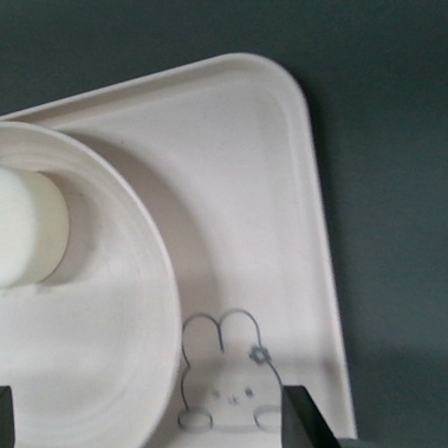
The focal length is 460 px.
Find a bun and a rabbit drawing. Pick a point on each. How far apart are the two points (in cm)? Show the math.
Bun: pixel (15, 226), depth ≈ 21.5 cm
Rabbit drawing: pixel (227, 375), depth ≈ 22.6 cm
Gap across the image ≈ 12.5 cm
Depth gap = 22.6 − 21.5 = 1.1 cm
Distance = √(gap across the image² + depth gap²) = √(12.5² + 1.1²) = 12.5 cm
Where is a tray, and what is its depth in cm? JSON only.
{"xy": [261, 192], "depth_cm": 21.6}
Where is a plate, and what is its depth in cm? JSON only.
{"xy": [25, 345], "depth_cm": 26.2}
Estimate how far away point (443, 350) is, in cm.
20.0
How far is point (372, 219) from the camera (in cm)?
20.5
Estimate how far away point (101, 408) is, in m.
0.249
